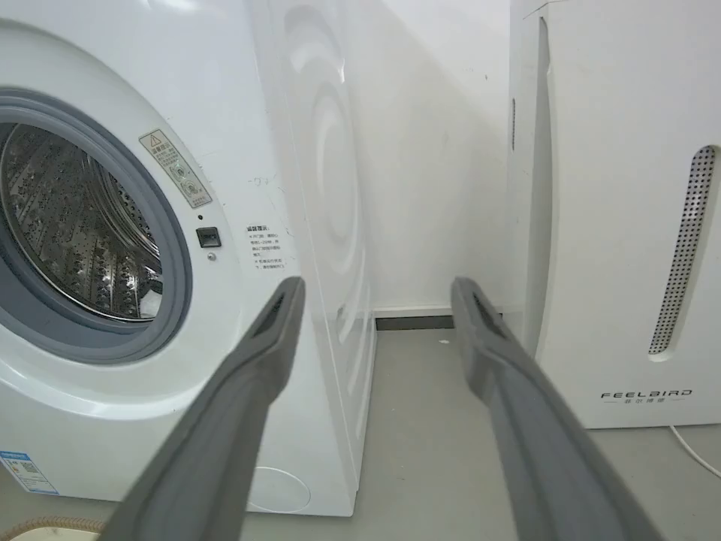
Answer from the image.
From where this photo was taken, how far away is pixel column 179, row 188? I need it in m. 0.379 meters
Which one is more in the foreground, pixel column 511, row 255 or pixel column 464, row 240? Pixel column 511, row 255
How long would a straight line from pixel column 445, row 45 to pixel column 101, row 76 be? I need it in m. 0.610 meters
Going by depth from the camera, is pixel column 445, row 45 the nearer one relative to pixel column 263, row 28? No
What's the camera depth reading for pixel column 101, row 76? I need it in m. 0.337 meters
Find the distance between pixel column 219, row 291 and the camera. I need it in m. 0.430 meters
